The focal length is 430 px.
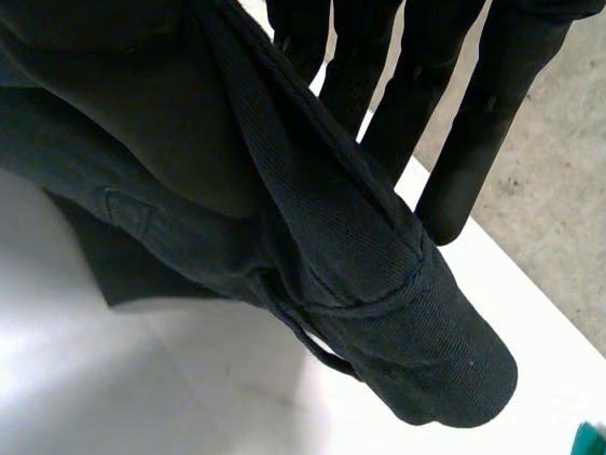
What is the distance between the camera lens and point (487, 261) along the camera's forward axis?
0.56 meters

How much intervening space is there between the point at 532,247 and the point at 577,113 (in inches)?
7.38

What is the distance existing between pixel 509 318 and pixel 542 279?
0.14 m

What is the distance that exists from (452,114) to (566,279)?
0.28 m

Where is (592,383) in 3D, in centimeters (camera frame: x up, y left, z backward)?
(-19.2, -35.6, -51.2)

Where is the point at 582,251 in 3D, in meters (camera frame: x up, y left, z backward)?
(-0.033, -0.379, -0.567)

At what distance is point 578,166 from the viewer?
551 mm

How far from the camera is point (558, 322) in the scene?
0.56 metres

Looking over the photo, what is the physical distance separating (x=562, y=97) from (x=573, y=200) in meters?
0.14

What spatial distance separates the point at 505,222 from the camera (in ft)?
2.02

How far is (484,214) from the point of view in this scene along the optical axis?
2.067 ft

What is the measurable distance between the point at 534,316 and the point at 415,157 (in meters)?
0.29

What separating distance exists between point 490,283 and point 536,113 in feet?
0.79

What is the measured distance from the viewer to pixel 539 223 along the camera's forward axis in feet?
1.94

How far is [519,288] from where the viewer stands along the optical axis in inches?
22.18

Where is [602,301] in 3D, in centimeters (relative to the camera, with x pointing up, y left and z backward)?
(-10.0, -40.4, -56.4)

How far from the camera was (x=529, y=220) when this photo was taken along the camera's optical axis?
0.60m

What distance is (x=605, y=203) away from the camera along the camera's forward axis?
21.36 inches
